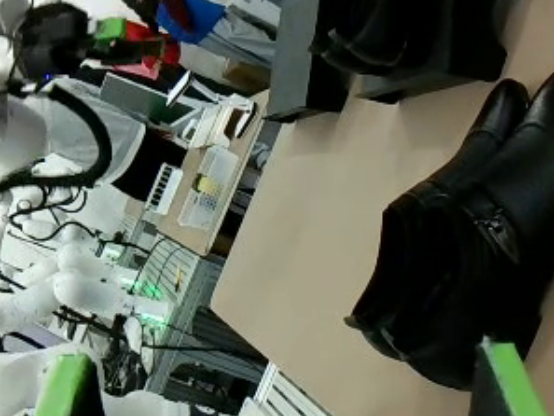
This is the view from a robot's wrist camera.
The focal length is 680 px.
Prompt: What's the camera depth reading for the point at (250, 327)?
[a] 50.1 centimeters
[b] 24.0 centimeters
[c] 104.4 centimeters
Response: c

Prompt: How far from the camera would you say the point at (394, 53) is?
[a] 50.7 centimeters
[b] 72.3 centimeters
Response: b

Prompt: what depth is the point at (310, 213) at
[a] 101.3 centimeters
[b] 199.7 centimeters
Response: a

